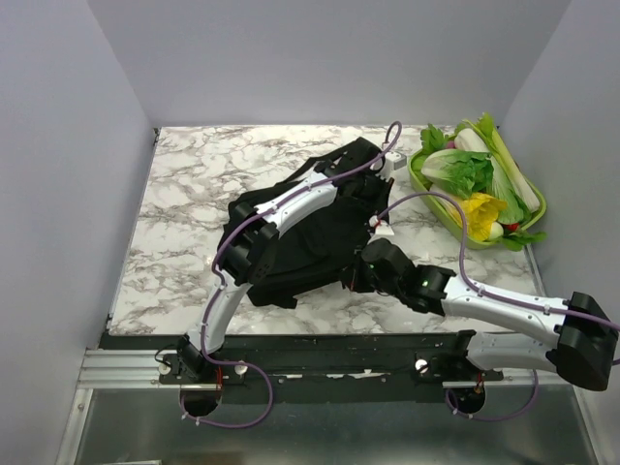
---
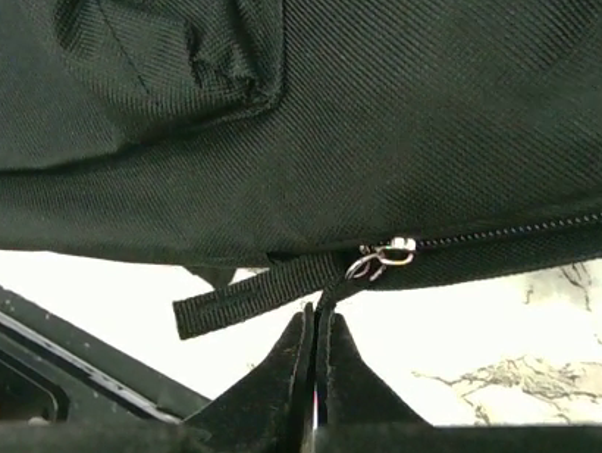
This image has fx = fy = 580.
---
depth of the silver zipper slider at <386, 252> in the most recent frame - 5.3 inches
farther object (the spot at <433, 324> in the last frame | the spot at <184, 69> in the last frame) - the spot at <433, 324> in the last frame
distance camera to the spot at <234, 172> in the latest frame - 6.0 inches
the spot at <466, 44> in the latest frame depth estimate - 4.6 inches
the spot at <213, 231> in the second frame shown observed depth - 6.3 inches
